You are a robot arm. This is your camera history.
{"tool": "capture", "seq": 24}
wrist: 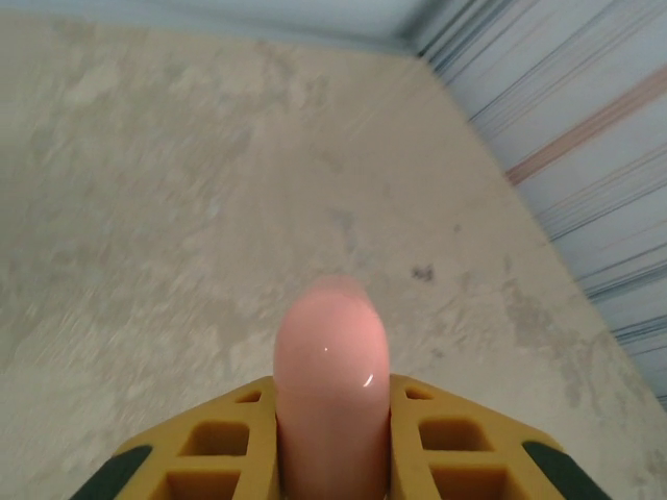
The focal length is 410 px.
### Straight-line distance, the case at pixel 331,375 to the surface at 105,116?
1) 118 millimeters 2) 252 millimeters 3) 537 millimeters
2) 252 millimeters

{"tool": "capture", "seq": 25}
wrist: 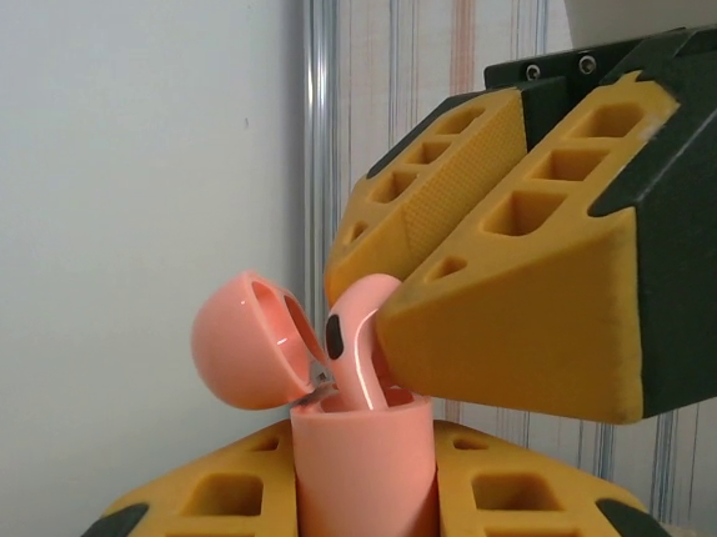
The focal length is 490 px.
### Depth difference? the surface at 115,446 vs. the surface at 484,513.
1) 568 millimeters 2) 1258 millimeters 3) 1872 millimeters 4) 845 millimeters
1) 568 millimeters

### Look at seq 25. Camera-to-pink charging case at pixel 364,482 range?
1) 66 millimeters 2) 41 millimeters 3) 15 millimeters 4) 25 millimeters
1) 66 millimeters

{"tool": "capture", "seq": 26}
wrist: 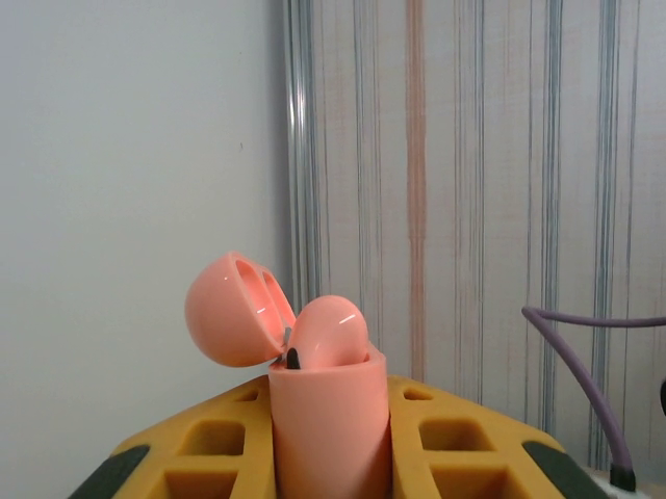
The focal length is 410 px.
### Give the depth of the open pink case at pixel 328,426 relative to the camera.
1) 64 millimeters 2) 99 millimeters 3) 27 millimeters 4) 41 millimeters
1) 64 millimeters

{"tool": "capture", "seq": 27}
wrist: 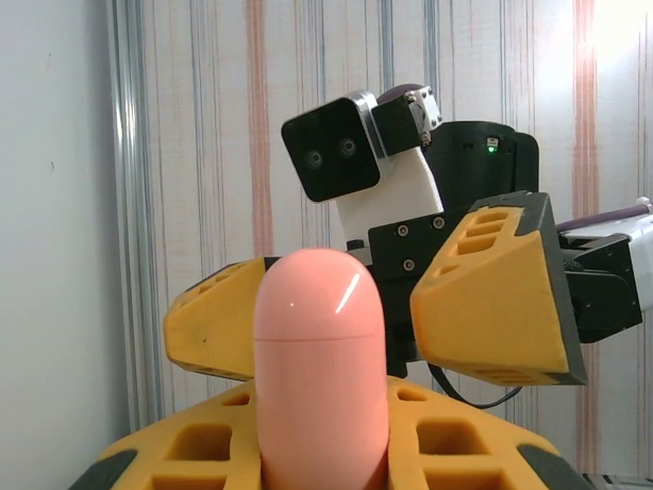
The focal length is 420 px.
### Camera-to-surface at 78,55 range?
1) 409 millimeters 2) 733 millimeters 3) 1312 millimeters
2) 733 millimeters

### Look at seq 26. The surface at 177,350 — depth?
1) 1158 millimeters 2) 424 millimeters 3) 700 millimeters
3) 700 millimeters

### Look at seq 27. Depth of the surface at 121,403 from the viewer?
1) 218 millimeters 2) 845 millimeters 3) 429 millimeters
2) 845 millimeters

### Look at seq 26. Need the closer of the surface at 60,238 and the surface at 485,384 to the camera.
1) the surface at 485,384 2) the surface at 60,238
2) the surface at 60,238

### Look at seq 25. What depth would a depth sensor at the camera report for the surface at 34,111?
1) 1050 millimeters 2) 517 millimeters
2) 517 millimeters

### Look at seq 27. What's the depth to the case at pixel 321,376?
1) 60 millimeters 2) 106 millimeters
1) 60 millimeters

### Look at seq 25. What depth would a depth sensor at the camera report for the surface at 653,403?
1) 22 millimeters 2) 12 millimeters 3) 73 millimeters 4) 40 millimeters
3) 73 millimeters

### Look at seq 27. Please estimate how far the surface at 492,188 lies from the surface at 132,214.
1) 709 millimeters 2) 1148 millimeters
1) 709 millimeters

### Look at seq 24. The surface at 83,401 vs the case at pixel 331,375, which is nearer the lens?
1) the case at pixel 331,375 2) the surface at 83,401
1) the case at pixel 331,375

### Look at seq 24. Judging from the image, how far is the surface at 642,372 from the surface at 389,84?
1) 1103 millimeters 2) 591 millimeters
2) 591 millimeters

